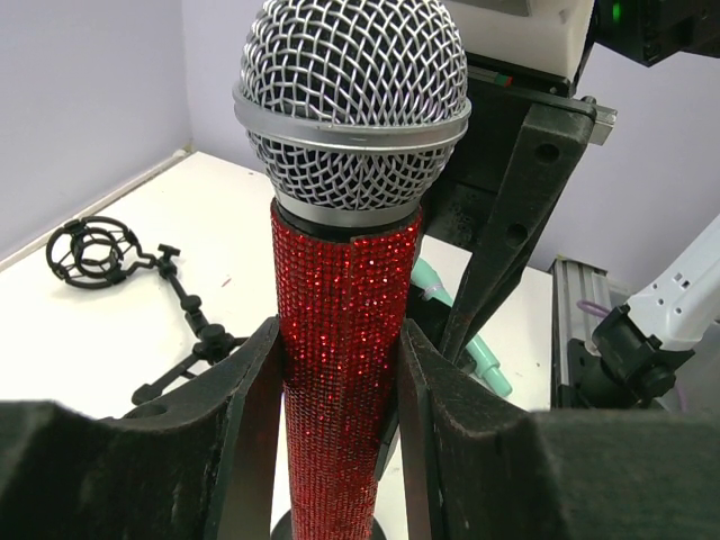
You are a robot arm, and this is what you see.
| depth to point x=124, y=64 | 65.9 cm |
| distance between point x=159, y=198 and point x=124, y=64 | 20.4 cm |
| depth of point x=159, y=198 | 72.4 cm |
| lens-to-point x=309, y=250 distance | 10.2 cm |
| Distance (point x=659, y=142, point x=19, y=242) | 91.6 cm |
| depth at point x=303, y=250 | 10.3 cm |
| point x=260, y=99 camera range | 8.3 cm |
